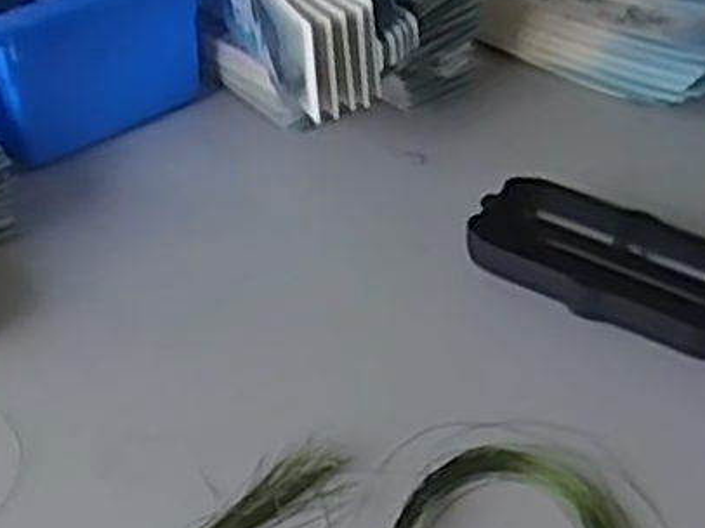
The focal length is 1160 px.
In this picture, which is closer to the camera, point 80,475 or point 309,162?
point 80,475

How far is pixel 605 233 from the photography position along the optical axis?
0.482 metres

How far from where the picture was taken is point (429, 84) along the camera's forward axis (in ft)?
1.840

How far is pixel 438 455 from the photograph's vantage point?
15.87 inches

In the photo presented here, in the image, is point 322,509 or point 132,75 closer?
point 322,509

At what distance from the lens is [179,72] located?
0.562m

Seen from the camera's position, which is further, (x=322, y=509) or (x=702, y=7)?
(x=702, y=7)

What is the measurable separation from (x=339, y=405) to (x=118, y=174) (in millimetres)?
174

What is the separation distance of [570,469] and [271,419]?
0.351 feet

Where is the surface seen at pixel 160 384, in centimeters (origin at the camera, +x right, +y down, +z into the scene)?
(-7.3, 4.6, 43.2)

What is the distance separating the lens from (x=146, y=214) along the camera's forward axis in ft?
1.673

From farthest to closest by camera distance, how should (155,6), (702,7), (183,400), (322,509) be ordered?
1. (702,7)
2. (155,6)
3. (183,400)
4. (322,509)

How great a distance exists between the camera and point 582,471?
401 mm

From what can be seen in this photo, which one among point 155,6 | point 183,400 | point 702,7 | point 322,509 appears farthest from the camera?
point 702,7

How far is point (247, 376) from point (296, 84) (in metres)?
0.132

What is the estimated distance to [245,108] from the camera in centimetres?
57.1

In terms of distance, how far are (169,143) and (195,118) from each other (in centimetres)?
2.4

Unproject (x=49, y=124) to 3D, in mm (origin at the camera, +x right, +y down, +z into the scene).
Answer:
(-137, -62, 525)

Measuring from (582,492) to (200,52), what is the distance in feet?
0.987

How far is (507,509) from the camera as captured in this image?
0.387m

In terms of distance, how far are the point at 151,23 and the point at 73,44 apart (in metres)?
0.041

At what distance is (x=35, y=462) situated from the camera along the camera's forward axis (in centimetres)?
40.1

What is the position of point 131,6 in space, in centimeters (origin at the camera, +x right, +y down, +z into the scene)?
(-9.7, -11.2, 51.5)
